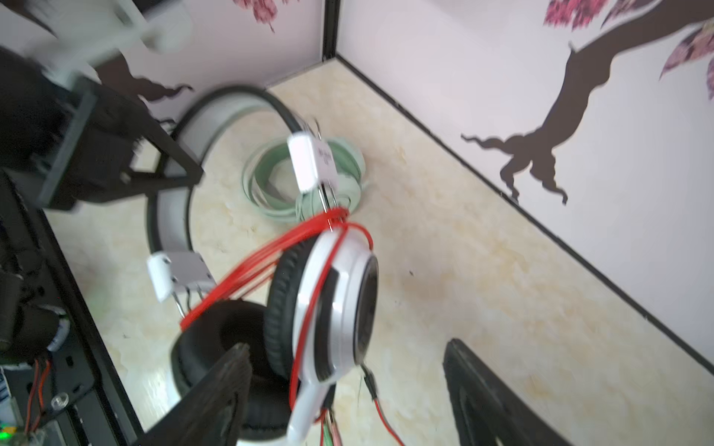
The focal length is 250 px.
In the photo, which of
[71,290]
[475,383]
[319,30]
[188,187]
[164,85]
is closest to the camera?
[475,383]

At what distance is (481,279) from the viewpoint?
1.532ft

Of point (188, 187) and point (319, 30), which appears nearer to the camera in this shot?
point (188, 187)

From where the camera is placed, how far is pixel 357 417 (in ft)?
1.13

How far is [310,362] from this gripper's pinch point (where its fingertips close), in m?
0.05

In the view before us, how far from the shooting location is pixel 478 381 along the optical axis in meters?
0.07

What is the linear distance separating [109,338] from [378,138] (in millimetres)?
582

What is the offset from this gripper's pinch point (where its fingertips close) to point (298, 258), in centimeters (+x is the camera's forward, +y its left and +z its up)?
(5.1, 2.7, 2.5)

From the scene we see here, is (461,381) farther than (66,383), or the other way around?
(66,383)

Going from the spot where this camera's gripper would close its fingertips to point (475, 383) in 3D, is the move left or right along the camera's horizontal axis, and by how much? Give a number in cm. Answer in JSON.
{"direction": "right", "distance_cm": 3.9}

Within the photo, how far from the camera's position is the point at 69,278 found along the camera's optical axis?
0.38 meters

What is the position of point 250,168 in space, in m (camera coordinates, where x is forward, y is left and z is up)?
(0.509, 0.194, 0.081)

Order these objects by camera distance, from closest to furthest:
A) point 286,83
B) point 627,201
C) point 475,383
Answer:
point 475,383 → point 627,201 → point 286,83

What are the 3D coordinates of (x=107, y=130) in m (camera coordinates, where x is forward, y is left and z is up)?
(0.136, 0.130, 0.041)

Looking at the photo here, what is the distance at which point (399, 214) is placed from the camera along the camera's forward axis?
20.03 inches

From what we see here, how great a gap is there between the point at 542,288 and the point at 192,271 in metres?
0.57

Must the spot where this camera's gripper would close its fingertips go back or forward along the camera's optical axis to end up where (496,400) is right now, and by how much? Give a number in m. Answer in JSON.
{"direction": "back", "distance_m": 0.030}

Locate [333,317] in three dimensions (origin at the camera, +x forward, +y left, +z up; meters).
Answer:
(0.137, 0.007, -0.055)

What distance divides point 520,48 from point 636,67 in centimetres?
16.1

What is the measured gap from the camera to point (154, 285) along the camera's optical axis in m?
0.19

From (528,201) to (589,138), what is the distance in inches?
6.51

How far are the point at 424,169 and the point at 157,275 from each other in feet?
1.71

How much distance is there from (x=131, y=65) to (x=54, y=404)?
51.1 cm

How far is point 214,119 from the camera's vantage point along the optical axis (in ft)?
0.67

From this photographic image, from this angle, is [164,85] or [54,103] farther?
[164,85]

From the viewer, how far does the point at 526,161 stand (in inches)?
21.31

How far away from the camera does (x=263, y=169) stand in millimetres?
480
